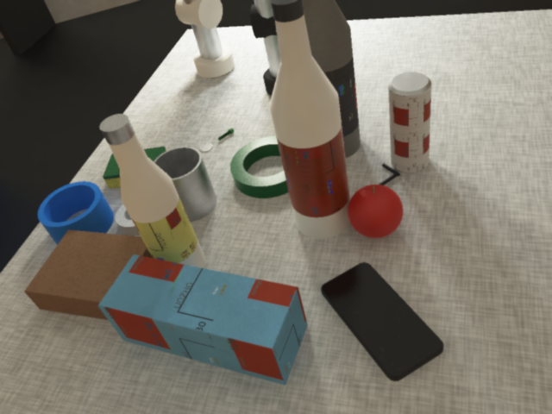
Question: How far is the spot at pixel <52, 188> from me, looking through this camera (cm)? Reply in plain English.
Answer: The spot at pixel <52, 188> sits 231.6 centimetres from the camera.

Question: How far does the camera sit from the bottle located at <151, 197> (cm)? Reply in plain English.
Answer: From the lens, the bottle located at <151, 197> is about 55.5 centimetres away.

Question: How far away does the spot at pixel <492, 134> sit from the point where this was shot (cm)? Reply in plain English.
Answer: The distance between the lens and the spot at pixel <492, 134> is 74.6 centimetres.

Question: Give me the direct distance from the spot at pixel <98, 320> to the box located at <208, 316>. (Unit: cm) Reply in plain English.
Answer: The vector from the spot at pixel <98, 320> to the box located at <208, 316> has a length of 19.3 centimetres.

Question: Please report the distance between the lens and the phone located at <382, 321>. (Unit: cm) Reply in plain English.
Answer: In this image, the depth of the phone located at <382, 321> is roughly 55.3 centimetres.

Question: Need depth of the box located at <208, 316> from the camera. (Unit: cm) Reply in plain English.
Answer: From the viewpoint of this photo, the box located at <208, 316> is 51.9 centimetres away.

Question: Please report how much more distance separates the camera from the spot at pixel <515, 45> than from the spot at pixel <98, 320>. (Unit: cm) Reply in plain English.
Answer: The camera's distance to the spot at pixel <515, 45> is greater than its distance to the spot at pixel <98, 320> by 26.7 centimetres.

